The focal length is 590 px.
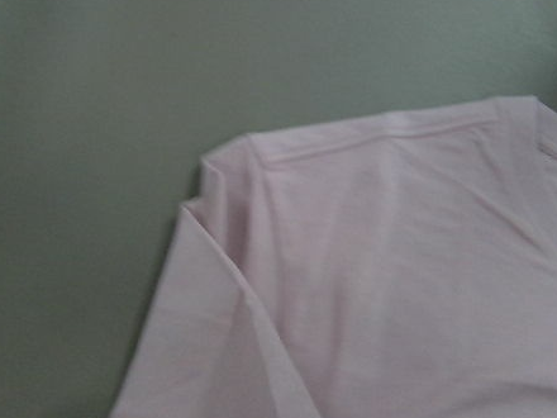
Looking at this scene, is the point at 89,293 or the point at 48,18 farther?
the point at 48,18

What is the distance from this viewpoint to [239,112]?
276mm

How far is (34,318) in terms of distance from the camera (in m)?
0.23

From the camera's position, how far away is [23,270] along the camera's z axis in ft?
0.77

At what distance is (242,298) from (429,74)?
0.15 meters

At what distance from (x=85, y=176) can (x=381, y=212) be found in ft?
0.43

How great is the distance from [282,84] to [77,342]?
14.9 centimetres

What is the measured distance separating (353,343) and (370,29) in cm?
16.1

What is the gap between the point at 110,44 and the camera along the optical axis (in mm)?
276

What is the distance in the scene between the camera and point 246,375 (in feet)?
0.74

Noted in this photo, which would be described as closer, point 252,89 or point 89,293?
point 89,293

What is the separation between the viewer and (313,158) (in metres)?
0.27

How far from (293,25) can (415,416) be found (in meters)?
0.19

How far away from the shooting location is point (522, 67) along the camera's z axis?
314mm

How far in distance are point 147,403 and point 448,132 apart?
187 millimetres

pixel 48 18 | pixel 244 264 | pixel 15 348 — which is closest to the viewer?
pixel 15 348

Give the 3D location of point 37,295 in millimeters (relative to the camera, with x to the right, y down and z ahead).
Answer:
(-95, 34, 233)

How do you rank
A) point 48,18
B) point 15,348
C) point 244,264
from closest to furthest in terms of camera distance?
point 15,348 < point 244,264 < point 48,18

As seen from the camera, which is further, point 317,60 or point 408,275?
point 317,60

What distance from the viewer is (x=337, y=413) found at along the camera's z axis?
23.8 cm

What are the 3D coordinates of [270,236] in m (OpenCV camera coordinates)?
(-0.004, 0.012, 0.258)

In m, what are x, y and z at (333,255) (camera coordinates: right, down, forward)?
(0.024, 0.020, 0.260)

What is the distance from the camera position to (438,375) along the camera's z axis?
250 mm
